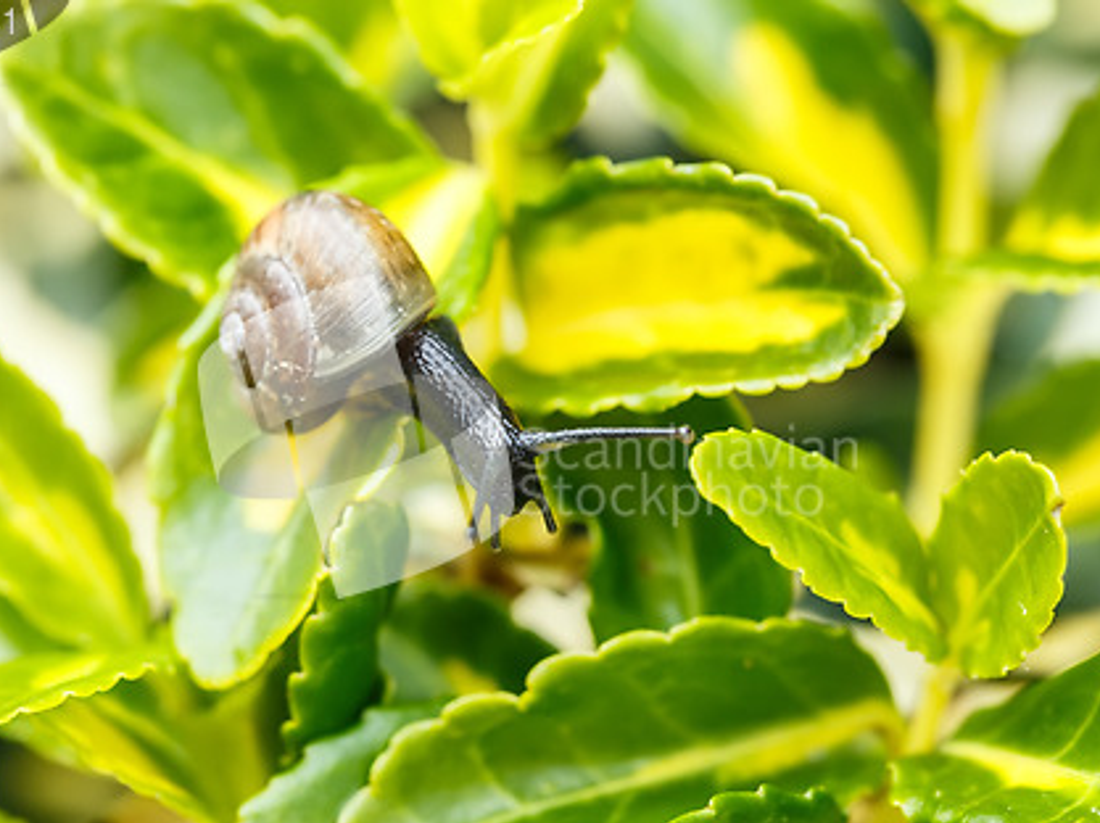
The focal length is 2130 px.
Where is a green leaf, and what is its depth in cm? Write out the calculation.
Pixel: (684, 291)
Edges: (520, 296), (890, 286)
Size in pixels = √((890 - 520)² + (296 - 286)²) = 370 px
True size ≈ 2.7 cm
Distance from the camera = focal length × true size / size in pixels = 2130 × 2.7 / 370 = 15.5 cm
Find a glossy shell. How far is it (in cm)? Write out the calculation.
Pixel: (317, 302)
Edges: (251, 394), (381, 214)
Size in pixels = √((381 - 251)² + (394 - 214)²) = 222 px
True size ≈ 1.6 cm
Distance from the camera = focal length × true size / size in pixels = 2130 × 1.6 / 222 = 15.4 cm
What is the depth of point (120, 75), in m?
0.165
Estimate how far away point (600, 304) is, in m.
0.160
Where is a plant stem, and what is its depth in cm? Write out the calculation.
Pixel: (953, 312)
Edges: (927, 750), (969, 32)
Size in pixels = √((969 - 927)² + (750 - 32)²) = 719 px
True size ≈ 6.1 cm
Distance from the camera = focal length × true size / size in pixels = 2130 × 6.1 / 719 = 18.1 cm
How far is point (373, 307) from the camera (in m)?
0.158
